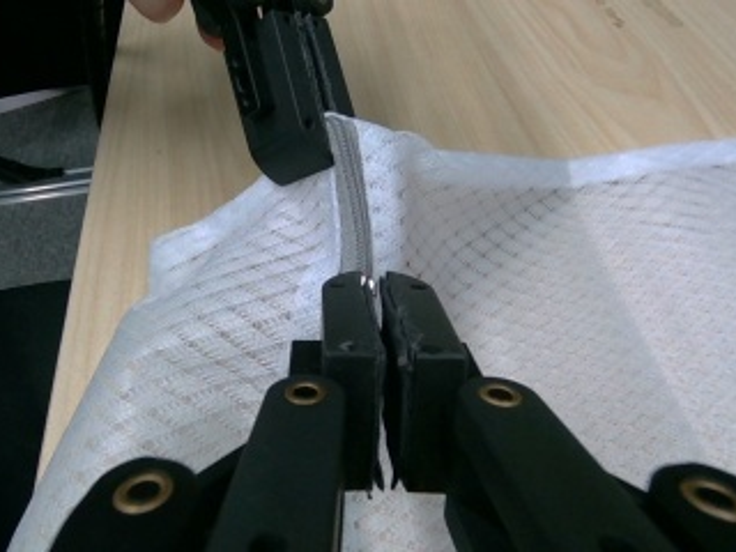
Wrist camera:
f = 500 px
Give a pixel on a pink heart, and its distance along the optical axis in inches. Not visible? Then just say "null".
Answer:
null
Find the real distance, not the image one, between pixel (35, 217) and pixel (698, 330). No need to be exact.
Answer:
48 in
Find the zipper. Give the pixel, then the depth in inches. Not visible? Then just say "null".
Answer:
(346, 196), 5 in
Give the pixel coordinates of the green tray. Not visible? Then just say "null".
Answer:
null
